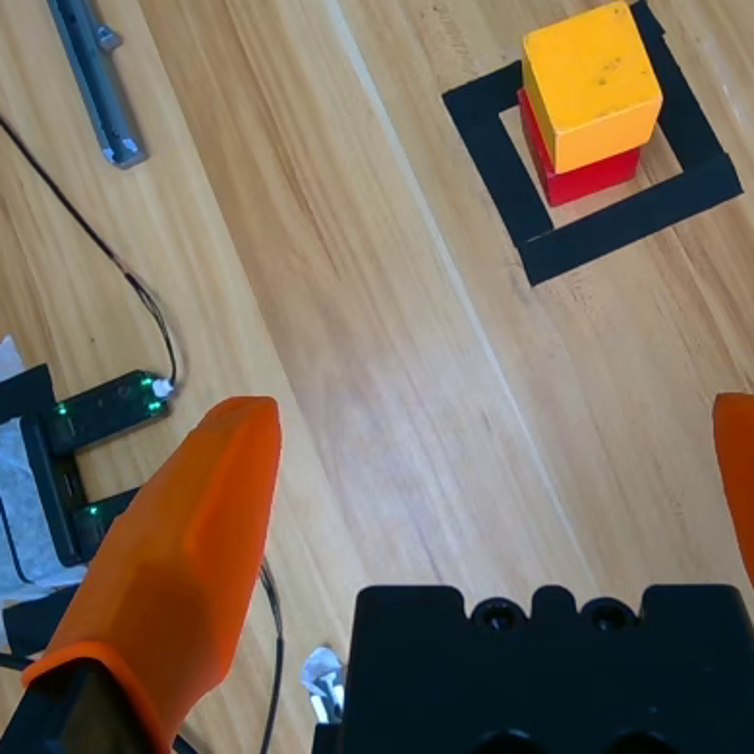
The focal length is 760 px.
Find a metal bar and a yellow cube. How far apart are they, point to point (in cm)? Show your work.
Metal bar: pixel (87, 39), depth ≈ 36.6 cm
Yellow cube: pixel (594, 91), depth ≈ 26.5 cm
Difference in the image plane ≈ 23.8 cm
Depth difference = 36.6 - 26.5 = 10.1 cm
Straight-line distance = √(difference in the image plane² + depth difference²) = √(23.8² + 10.1²) = 25.9 cm
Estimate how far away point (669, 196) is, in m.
0.338
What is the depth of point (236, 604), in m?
0.121
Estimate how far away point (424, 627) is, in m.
0.077
